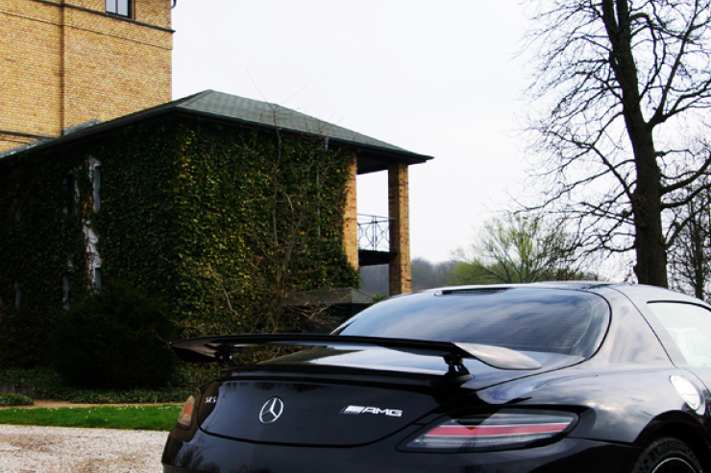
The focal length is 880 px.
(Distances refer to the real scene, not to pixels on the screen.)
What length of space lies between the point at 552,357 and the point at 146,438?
7.22 meters

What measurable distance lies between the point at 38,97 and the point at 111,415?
17208 millimetres

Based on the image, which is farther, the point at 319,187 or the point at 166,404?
the point at 319,187

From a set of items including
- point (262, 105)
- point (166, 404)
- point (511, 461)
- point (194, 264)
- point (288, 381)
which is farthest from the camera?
point (262, 105)

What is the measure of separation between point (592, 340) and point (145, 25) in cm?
2784

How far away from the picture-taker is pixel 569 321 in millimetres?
3494

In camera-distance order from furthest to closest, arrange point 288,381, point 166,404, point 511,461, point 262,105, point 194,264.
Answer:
point 262,105
point 194,264
point 166,404
point 288,381
point 511,461

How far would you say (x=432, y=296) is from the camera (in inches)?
167

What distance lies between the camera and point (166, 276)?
20728 mm

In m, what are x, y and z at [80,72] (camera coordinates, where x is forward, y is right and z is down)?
(27.47, -8.64, -5.15)

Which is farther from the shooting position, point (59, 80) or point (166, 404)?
point (59, 80)

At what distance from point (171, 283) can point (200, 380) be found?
283 centimetres

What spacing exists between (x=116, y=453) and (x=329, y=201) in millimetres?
15704

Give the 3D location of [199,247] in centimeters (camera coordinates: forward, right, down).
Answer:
(2097, -375, 26)

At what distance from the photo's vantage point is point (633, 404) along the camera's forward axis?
3.01m

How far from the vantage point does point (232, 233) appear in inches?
860

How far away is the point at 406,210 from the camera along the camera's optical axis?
25599 mm

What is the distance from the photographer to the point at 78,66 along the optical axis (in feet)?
90.0

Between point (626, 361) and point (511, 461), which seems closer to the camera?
point (511, 461)

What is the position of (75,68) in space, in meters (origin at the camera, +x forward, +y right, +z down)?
(27.36, -8.76, -5.25)

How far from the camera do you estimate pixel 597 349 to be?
130 inches

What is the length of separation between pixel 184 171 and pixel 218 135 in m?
1.52

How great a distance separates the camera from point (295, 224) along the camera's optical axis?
17832mm
